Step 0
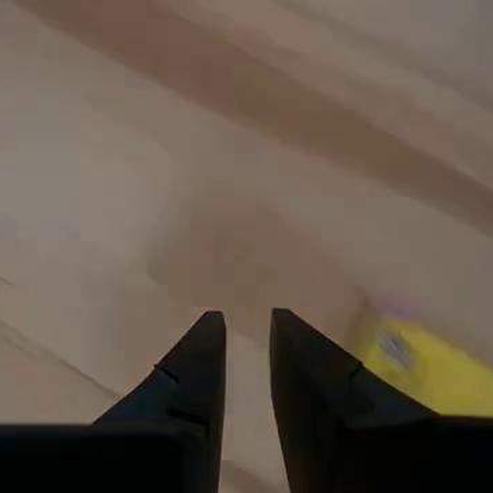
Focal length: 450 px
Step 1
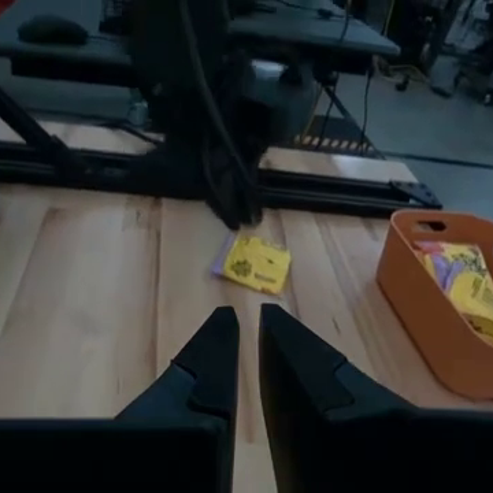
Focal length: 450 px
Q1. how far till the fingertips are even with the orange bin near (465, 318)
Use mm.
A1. 232 mm.

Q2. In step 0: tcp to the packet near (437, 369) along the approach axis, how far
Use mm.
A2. 38 mm.

